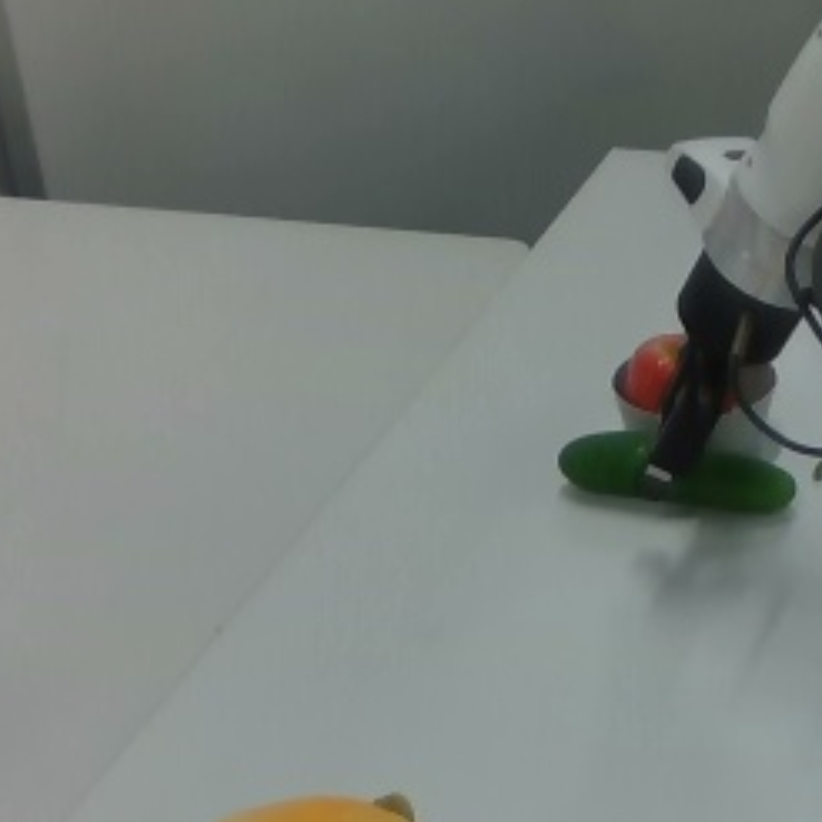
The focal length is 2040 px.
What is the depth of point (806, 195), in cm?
116.2
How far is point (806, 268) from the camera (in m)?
1.20
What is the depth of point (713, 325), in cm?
124.8
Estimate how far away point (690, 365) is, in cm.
129.0
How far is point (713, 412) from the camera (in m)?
1.25
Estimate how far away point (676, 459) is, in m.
1.28
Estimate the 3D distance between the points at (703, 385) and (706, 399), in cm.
1.4
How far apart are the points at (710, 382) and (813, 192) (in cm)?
15.0
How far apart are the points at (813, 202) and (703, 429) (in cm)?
16.1
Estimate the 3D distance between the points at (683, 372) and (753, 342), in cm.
5.9
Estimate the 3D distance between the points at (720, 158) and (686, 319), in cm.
9.8
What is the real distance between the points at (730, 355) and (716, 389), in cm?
2.5
